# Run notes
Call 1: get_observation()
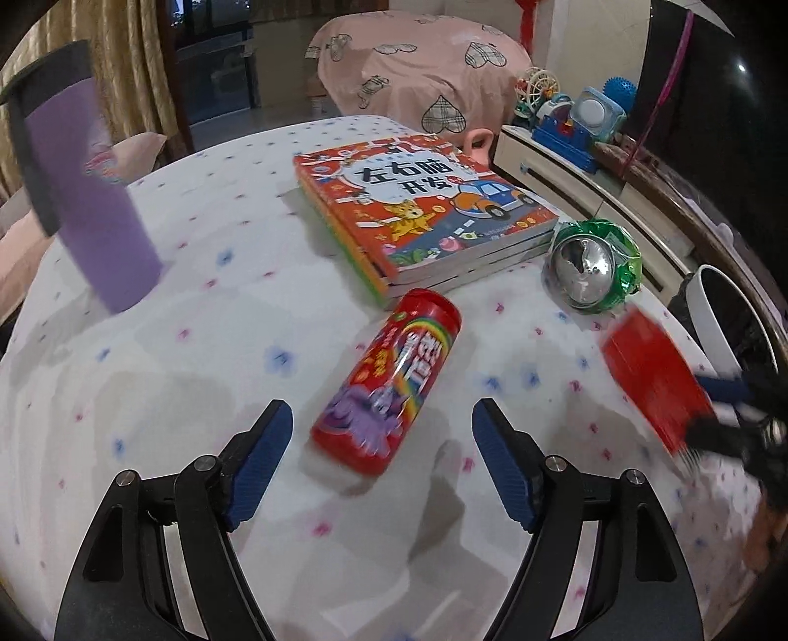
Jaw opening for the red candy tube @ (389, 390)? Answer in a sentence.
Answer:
The estimated width of the red candy tube @ (389, 390) is 3.3 cm.
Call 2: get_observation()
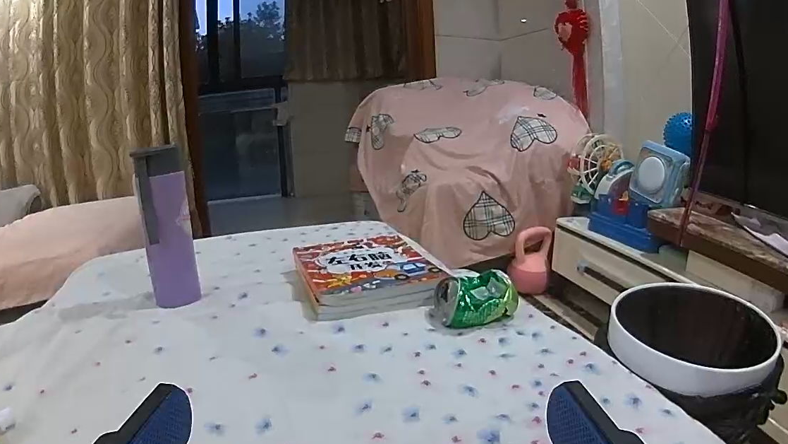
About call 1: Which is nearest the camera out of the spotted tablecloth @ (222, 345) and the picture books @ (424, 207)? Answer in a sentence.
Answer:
Looking at the spotted tablecloth @ (222, 345) and the picture books @ (424, 207), what sits nearer the lens is the spotted tablecloth.
